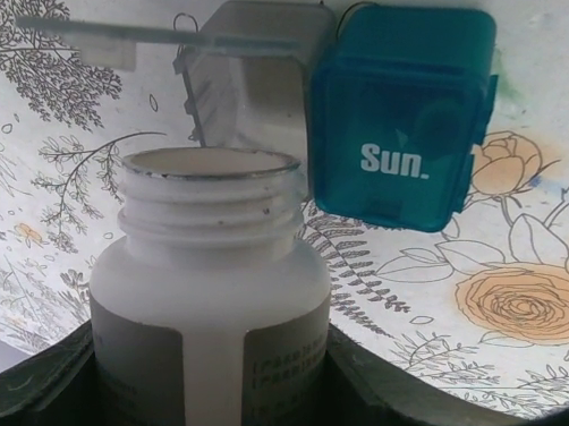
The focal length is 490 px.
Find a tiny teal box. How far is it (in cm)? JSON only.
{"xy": [401, 82], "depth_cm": 8.1}
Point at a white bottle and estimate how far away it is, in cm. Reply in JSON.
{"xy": [211, 284], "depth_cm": 8.2}
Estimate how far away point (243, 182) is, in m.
0.080
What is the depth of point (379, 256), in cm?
15.4
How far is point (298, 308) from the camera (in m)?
0.086
